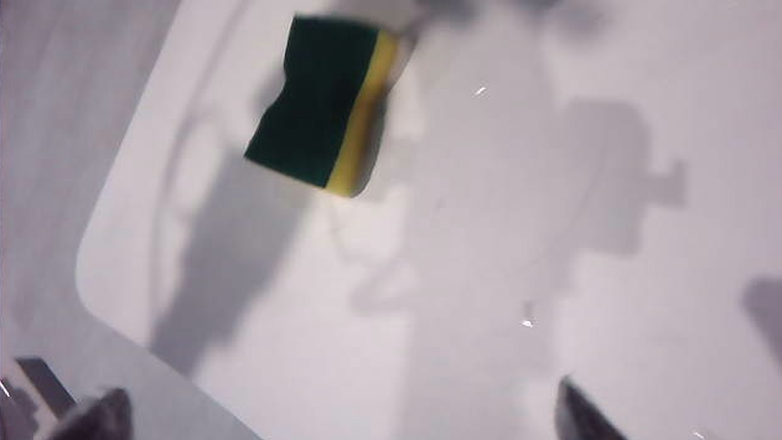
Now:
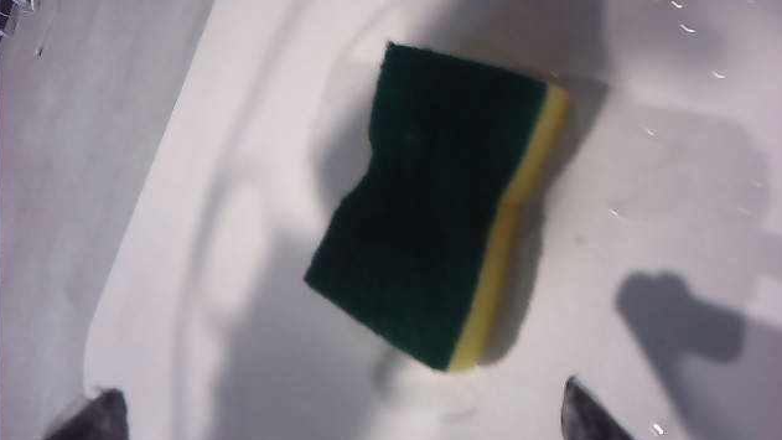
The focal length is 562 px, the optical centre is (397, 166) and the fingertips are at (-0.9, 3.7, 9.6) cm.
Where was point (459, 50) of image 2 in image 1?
[337, 18]
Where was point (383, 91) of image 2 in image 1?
[291, 40]
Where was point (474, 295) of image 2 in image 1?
[341, 146]
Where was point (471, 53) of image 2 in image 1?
[344, 19]
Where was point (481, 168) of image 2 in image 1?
[346, 79]
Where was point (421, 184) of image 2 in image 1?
[314, 91]
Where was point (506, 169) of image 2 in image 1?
[360, 78]
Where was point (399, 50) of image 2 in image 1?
[300, 17]
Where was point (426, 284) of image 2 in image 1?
[315, 144]
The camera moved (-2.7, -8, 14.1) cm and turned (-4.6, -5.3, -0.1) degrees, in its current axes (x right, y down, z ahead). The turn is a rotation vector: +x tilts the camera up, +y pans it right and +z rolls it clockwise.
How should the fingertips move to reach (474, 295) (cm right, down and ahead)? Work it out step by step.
In image 1: (341, 146)
Lens distortion: small
Corrected for the turn = (341, 146) rotated by (4.6, 5.3, 0.1) degrees = (393, 101)
Disparity in y = 101 - 295 = -194 px
Pixels from centre = 101 - 166 = -65 px
Depth = (focal length * move down - pixels from centre * move ahead) / disparity = (562 * (-8) - (-65) * 14.1) / (-194) = (-4496 - (-916.5)) / (-194) = -3579.5 / (-194) = 18.5 cm
Right of the camera = (x - centre x) * depth / focal length = (474 - 397) * 18.5 / 562 = 2.5 cm
Down from the camera = (y - centre y) * depth / focal length = (295 - 166) * 18.5 / 562 = 4.2 cm
Offset = (right, down, depth) - fingertips = (2.5, 4.2, 18.5) - (-0.9, 3.7, 9.6) = (3.4, 0.5, 8.9) cm
If I closed now, would that point be between the fingertips? no
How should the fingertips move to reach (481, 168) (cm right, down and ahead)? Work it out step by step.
In image 1: (346, 79)
Lens distortion: small
Corrected for the turn = (346, 79) rotated by (4.6, 5.3, 0.1) degrees = (398, 33)
Disparity in y = 33 - 168 = -135 px
Pixels from centre = 33 - 166 = -133 px
Depth = (focal length * move down - pixels from centre * move ahead) / disparity = (562 * (-8) - (-133) * 14.1) / (-135) = (-4496 - (-1875.3)) / (-135) = -2620.7 / (-135) = 19.4 cm
Right of the camera = (x - centre x) * depth / focal length = (481 - 397) * 19.4 / 562 = 2.9 cm
Down from the camera = (y - centre y) * depth / focal length = (168 - 166) * 19.4 / 562 = 0.1 cm
Offset = (right, down, depth) - fingertips = (2.9, 0.1, 19.4) - (-0.9, 3.7, 9.6) = (3.8, -3.6, 9.8) cm
If I closed now, would that point be between the fingertips? no
